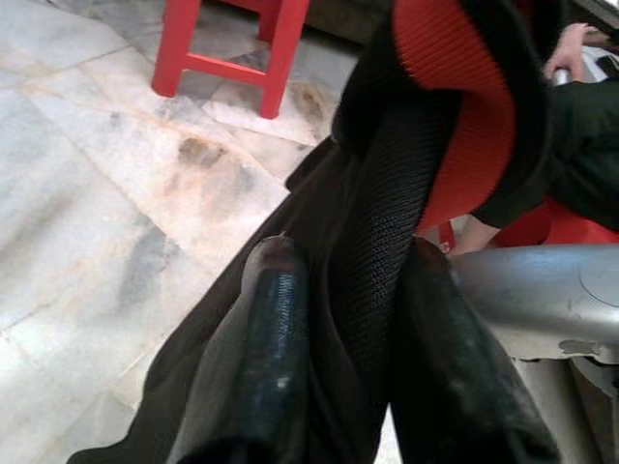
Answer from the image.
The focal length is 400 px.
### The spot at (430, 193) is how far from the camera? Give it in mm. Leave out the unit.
81

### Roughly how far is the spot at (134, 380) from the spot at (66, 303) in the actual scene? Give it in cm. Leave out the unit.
18.7

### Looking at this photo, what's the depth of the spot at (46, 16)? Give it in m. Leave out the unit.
0.961

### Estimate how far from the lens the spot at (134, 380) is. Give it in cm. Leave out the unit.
69.4

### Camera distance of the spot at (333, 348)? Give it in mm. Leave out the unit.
67

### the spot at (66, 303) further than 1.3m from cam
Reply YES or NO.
NO

